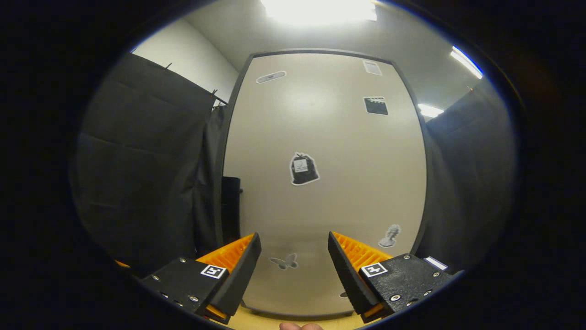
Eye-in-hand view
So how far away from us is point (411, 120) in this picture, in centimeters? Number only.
20.2
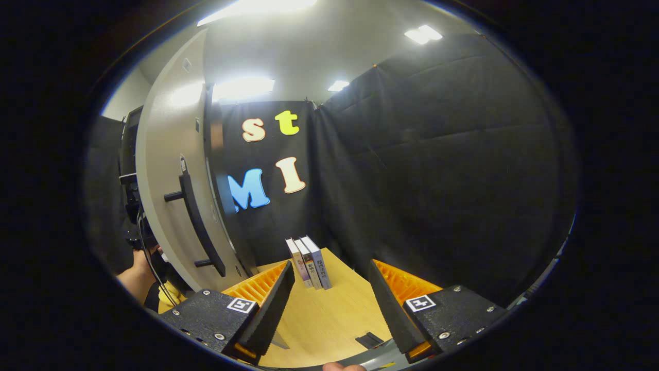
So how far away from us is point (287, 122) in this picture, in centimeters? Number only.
127.1
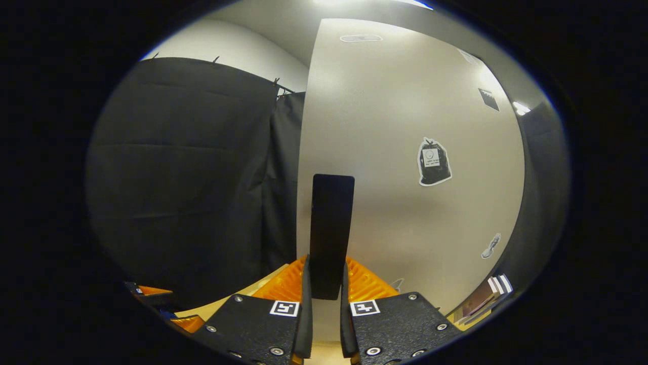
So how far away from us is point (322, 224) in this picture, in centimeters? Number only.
12.6
